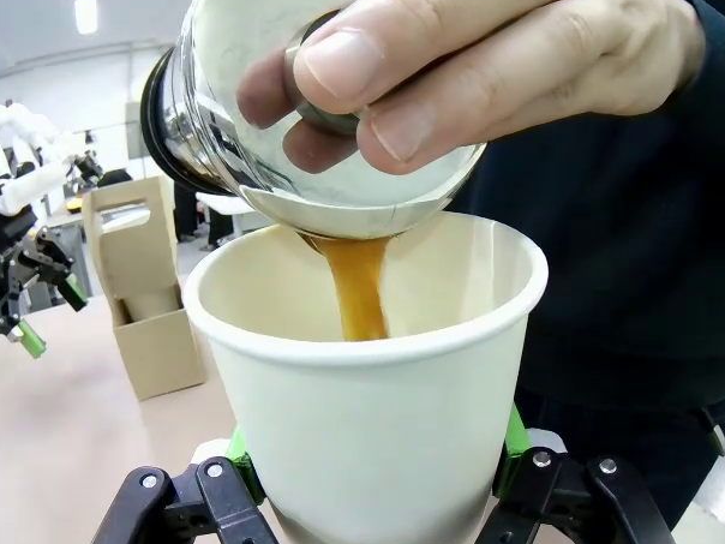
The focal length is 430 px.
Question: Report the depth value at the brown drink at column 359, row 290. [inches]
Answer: 4.9 in

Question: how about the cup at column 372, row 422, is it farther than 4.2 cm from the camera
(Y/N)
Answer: Y

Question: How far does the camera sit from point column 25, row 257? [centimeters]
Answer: 35.8 cm

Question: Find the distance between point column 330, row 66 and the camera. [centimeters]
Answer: 7.0 cm

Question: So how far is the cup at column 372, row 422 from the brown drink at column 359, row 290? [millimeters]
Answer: 55 mm

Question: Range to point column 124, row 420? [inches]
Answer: 15.3 in

